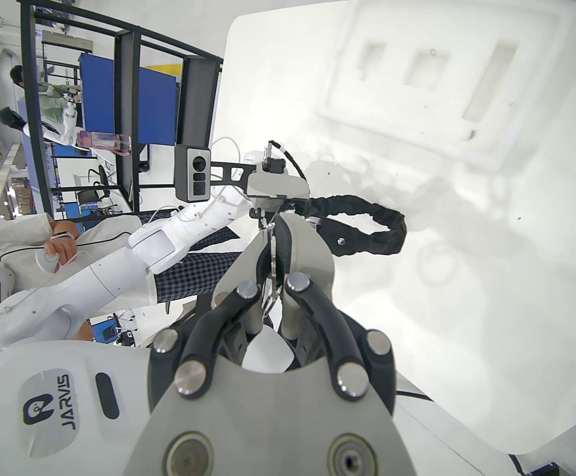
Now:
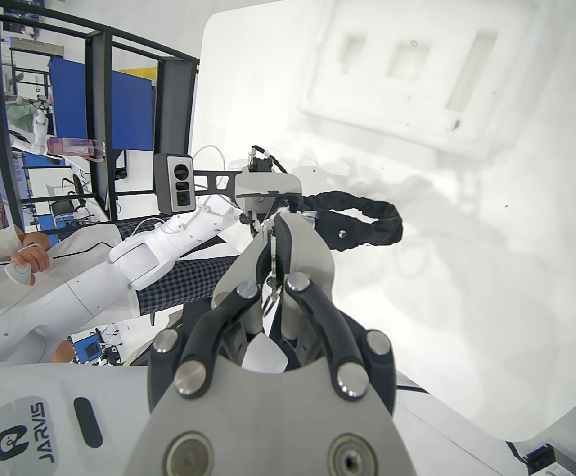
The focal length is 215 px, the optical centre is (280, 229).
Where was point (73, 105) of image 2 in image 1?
[101, 100]
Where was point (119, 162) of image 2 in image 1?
[142, 155]
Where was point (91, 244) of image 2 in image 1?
[115, 234]
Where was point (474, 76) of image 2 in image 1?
[492, 87]
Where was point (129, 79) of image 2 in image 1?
[155, 76]
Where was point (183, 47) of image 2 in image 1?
[208, 47]
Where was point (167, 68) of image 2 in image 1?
[191, 66]
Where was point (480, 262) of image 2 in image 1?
[490, 273]
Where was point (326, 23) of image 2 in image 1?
[347, 29]
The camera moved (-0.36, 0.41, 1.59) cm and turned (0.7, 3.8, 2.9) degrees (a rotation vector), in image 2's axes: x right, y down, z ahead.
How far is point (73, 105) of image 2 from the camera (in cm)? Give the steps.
In image 1: (101, 100)
Lens distortion: too large to triangulate
Estimated depth ≈ 134.7 cm
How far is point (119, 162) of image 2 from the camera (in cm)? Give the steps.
In image 1: (142, 155)
Lens distortion: small
Corrected for the turn = (142, 155) rotated by (-0.7, -3.8, -2.9) degrees = (118, 162)
Shift in x = 118 - 119 = -1 px, too small to triangulate
Estimated depth ≈ 286.2 cm
